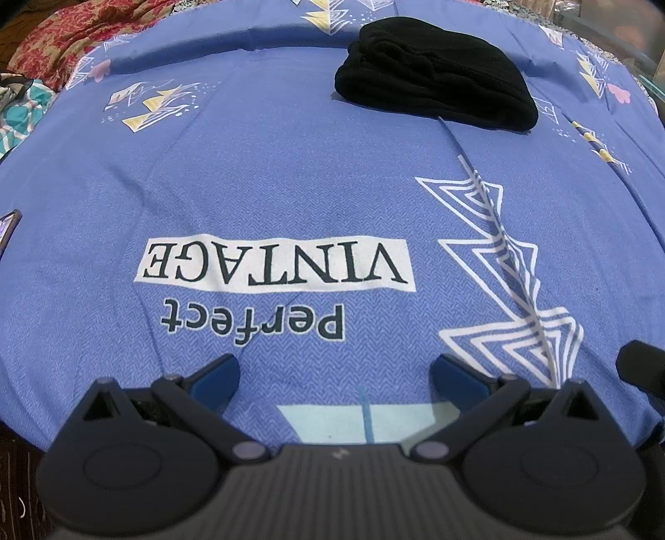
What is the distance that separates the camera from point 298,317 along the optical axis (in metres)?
0.16

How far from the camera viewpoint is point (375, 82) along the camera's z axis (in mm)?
263

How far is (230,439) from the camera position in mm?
62

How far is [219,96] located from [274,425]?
13.69 inches

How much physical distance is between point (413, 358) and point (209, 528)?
124 millimetres

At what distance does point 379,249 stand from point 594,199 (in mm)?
245

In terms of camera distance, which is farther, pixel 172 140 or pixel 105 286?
pixel 172 140

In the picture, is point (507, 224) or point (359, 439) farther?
point (507, 224)

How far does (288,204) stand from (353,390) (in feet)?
0.41

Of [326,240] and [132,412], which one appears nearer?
[132,412]

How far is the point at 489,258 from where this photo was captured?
0.18 meters

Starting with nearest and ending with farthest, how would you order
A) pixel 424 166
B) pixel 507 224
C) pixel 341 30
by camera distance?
pixel 507 224, pixel 424 166, pixel 341 30

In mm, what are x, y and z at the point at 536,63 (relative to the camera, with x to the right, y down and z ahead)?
(387, -436, 398)

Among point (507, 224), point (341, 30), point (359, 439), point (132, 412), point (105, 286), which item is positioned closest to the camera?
point (132, 412)

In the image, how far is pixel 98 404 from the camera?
6.6 cm

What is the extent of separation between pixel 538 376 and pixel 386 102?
28.4 cm

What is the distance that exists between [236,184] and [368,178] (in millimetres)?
96

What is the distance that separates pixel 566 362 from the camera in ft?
0.44

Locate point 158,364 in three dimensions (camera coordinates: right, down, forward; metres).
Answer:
(-0.093, 0.041, 0.135)

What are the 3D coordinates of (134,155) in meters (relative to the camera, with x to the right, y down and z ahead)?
(-0.190, -0.118, 0.221)

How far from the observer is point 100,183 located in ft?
0.67

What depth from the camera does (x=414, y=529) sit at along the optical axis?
3.7 cm

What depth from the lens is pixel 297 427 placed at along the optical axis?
126 millimetres
